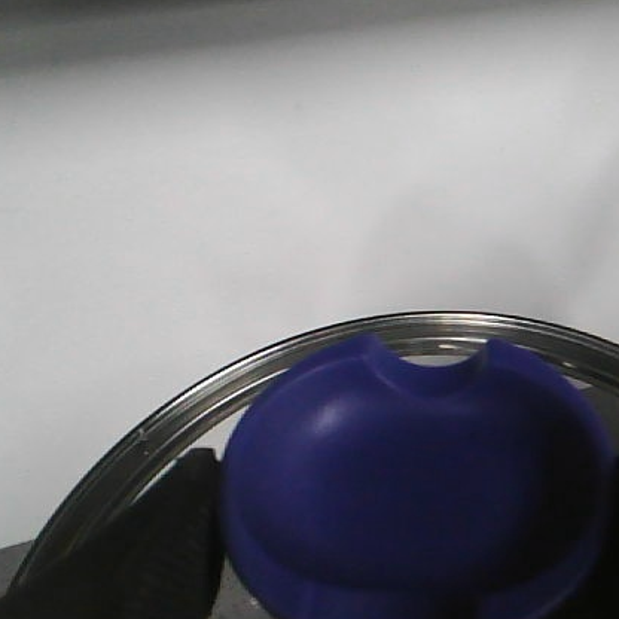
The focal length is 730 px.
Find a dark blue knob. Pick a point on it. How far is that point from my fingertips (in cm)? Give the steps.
Where the fingertips would meet: at (409, 505), depth ~ 11.6 cm
Dark blue knob: at (415, 511), depth ~ 11.5 cm
Forward = object depth - fingertip depth = 11.5 - 11.6 = -0.1 cm
Right of the fingertips ~ 0.1 cm
Down from the fingertips ~ 0.1 cm
Straight-line distance = sqrt(forward**2 + right**2 + down**2) = sqrt((-0.1)**2 + 0.1**2 + 0.1**2) = 0.2 cm
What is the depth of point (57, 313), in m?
0.343
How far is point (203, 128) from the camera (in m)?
0.319
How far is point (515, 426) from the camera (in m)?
0.124
